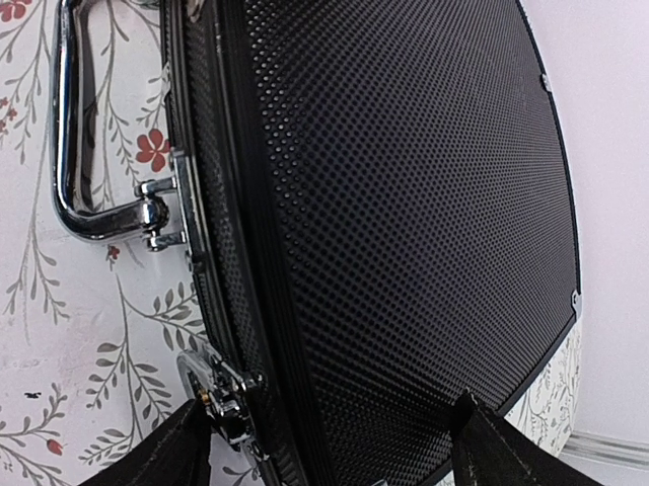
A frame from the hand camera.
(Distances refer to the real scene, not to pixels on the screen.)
<question>How much is the distance from pixel (201, 47) to pixel (386, 399)?</question>
<answer>Approx. 9 centimetres</answer>
<question>What's the depth to pixel (201, 47)?</question>
<answer>Approx. 7 centimetres</answer>
<question>Report the point-to-point distance between pixel (219, 305) and pixel (57, 177).</question>
<answer>Approx. 7 centimetres</answer>
<question>Let me check the distance from pixel (261, 331) to pixel (390, 157).</question>
<answer>Approx. 5 centimetres</answer>
<question>From where this photo was taken, how far away is pixel (477, 473)?</question>
<answer>Approx. 7 centimetres</answer>
<question>How far is pixel (386, 399) from where the picture was taken?</question>
<answer>Approx. 8 centimetres</answer>
